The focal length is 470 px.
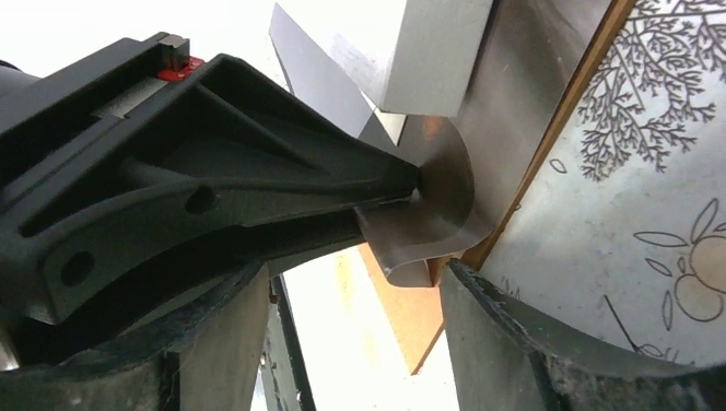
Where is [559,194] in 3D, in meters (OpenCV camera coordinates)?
(0.047, -0.003, 0.114)

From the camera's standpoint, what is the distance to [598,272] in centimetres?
10.4

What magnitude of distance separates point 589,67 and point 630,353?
0.201 ft

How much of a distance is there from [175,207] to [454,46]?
0.08m

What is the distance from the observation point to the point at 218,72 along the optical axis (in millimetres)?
154

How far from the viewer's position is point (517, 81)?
12.1 cm

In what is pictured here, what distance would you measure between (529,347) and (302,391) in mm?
310

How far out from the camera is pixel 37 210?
9.1 centimetres

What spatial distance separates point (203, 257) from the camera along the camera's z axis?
0.14m

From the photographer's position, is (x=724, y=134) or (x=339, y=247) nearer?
(x=724, y=134)

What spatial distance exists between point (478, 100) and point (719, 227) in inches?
2.78

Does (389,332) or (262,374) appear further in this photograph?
(262,374)

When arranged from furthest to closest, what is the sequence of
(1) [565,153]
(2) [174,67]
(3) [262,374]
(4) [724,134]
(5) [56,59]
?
(5) [56,59] > (3) [262,374] > (2) [174,67] > (1) [565,153] > (4) [724,134]

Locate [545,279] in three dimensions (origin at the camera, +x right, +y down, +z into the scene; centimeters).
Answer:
(4.6, 1.9, 11.9)

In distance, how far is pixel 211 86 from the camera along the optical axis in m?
0.15

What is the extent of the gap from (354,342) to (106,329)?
146mm

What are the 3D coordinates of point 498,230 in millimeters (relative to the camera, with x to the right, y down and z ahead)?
(38, 7, 134)

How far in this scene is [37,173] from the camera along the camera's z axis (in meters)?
0.10

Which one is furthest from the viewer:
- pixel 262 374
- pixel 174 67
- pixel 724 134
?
pixel 262 374

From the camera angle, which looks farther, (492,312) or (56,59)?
(56,59)

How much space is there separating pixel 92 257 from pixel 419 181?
0.352 ft

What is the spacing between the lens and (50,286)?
0.297 feet

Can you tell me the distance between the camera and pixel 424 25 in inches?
4.74
